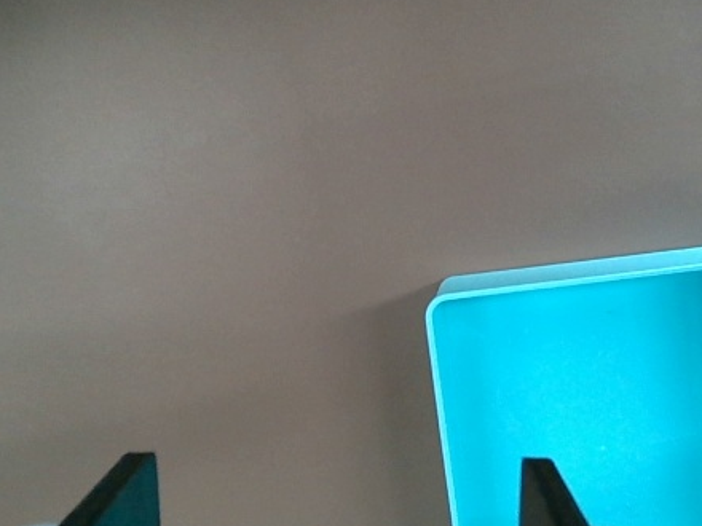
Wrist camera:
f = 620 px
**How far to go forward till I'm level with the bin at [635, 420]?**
I'd say 0.299 m.

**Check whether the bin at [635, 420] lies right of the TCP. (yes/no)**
yes

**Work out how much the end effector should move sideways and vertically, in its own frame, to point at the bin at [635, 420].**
Move 0.207 m right and 0.110 m down.

